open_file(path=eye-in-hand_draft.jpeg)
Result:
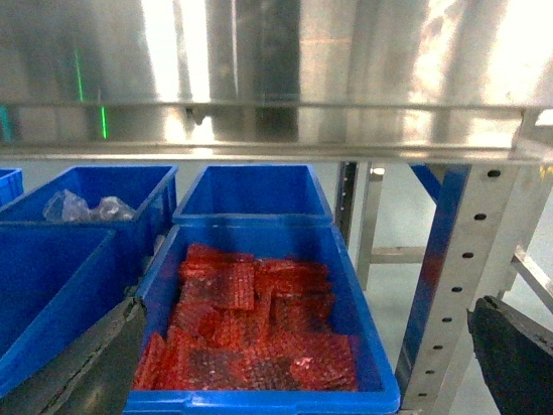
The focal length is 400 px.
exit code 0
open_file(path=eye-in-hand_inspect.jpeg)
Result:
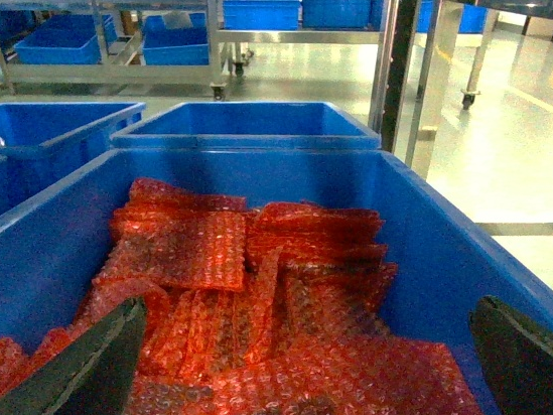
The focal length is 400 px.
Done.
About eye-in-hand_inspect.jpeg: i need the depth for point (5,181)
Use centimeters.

48.9

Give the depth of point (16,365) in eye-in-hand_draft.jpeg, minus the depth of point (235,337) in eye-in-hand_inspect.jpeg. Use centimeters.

19.3

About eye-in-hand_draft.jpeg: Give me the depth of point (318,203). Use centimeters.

101.0

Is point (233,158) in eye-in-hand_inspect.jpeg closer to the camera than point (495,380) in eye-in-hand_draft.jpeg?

no

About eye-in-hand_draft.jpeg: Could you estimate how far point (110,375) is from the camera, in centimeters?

8.0

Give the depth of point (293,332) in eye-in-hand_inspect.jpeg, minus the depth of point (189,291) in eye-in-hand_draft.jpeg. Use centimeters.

-45.1

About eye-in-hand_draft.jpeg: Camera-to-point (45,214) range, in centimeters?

109.6

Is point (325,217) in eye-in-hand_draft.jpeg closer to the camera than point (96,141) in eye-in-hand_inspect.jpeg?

no

